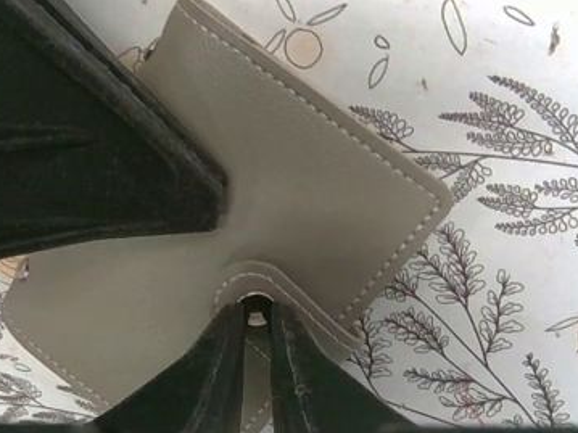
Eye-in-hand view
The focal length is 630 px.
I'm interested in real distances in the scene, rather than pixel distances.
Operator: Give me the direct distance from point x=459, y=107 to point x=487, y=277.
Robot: 43 millimeters
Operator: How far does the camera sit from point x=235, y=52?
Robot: The camera is 147 millimeters from point x=235, y=52.
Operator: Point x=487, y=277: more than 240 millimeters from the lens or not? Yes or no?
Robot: no
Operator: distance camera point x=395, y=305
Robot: I'd say 166 millimeters.
